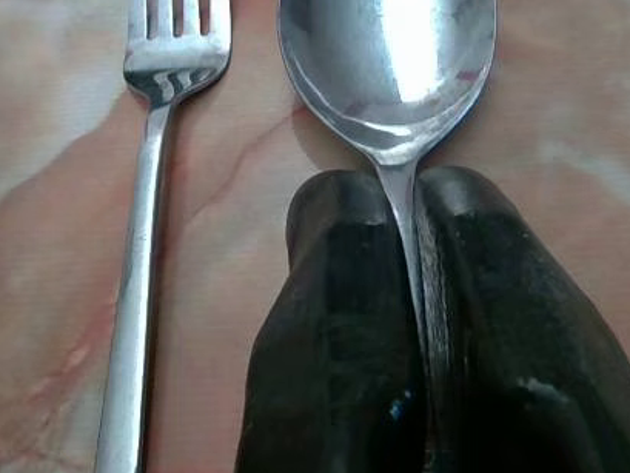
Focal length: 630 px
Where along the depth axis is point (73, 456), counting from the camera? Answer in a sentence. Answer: The camera is separated from point (73, 456) by 96 millimetres.
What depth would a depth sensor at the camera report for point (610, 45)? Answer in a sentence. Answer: Measured from the camera, point (610, 45) is 129 millimetres away.
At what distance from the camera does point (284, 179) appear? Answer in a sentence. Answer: Point (284, 179) appears at a camera distance of 116 millimetres.
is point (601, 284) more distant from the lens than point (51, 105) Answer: no
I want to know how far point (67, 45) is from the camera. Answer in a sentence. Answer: The estimated depth of point (67, 45) from the camera is 140 millimetres.
